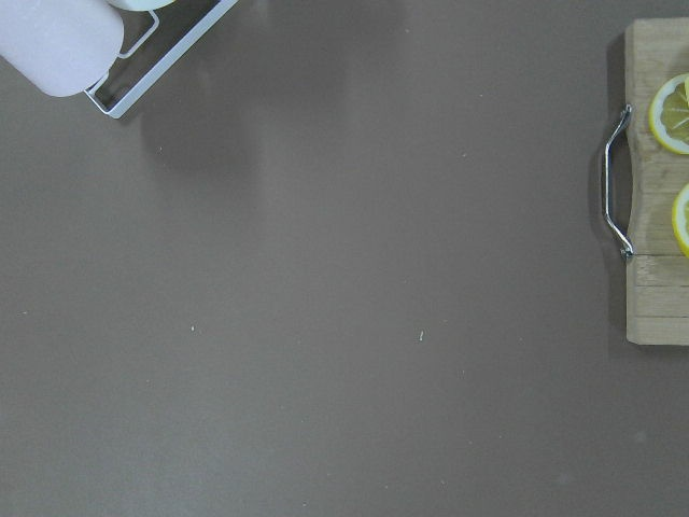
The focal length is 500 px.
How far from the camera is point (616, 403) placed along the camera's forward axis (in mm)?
377

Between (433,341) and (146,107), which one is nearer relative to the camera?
(433,341)

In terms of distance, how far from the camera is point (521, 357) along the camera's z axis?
15.18 inches

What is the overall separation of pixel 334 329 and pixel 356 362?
3.2 centimetres

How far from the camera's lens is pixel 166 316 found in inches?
16.43

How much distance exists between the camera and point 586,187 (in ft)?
1.252

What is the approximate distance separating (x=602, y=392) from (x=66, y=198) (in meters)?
0.462

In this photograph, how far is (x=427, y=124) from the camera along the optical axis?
395mm

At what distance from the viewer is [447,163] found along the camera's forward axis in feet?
1.290

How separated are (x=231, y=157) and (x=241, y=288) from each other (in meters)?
0.108

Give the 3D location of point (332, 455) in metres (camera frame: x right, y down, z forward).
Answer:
(-0.010, 0.155, 0.401)

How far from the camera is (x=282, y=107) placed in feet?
1.339

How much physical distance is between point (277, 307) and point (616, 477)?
0.291 meters

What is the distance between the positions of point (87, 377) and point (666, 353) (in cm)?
46.3

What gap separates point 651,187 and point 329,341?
26.5 centimetres

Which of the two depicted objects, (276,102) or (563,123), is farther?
(276,102)

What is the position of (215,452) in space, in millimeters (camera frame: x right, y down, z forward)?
(-106, 157, 411)

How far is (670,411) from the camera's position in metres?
0.373

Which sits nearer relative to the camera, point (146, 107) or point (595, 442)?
point (595, 442)

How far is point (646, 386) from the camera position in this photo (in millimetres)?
375

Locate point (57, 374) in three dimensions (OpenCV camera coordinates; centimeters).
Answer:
(-24.6, 9.6, 42.7)
